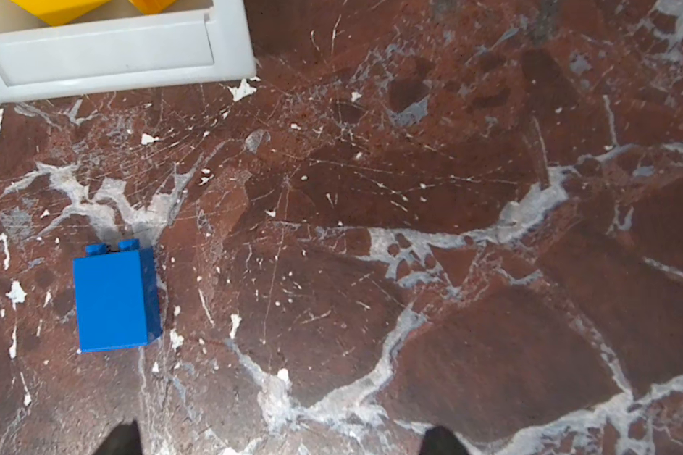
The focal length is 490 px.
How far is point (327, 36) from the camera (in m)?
0.223
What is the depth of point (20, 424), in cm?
23.1
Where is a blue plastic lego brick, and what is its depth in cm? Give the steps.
Location: (115, 278)
Edges: (75, 299), (157, 291)
Size in pixels = √((157 − 75)² + (299 − 291)²) = 82 px
Physical size ≈ 3.6 cm
Depth = focal length × physical size ÷ size in pixels = 490 × 3.6 ÷ 82 = 21.5 cm
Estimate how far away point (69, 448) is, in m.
0.227
